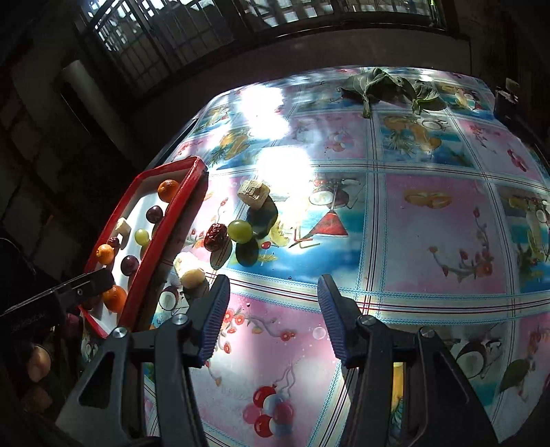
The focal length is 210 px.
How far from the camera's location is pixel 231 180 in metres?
0.28

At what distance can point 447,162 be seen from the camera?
17.3 centimetres

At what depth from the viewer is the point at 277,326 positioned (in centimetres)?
15.1

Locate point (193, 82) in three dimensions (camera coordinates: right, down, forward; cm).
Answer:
(-54.6, -100.1, 114.0)

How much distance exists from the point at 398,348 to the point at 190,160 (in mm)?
345

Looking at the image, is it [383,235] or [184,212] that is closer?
[383,235]

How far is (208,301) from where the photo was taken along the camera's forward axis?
0.09 metres

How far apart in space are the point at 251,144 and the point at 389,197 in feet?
0.75

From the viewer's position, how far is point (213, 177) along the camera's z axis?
0.30 meters

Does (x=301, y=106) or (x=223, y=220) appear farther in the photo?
(x=301, y=106)

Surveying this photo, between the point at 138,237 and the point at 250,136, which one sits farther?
the point at 250,136

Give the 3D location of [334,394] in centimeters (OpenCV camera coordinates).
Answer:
(4.2, 11.5, 10.6)

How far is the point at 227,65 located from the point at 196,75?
25.7cm

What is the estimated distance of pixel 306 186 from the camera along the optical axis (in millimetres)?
223

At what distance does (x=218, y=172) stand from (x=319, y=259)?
21.3cm

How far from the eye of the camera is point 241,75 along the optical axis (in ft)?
3.48

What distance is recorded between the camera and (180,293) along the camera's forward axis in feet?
0.66
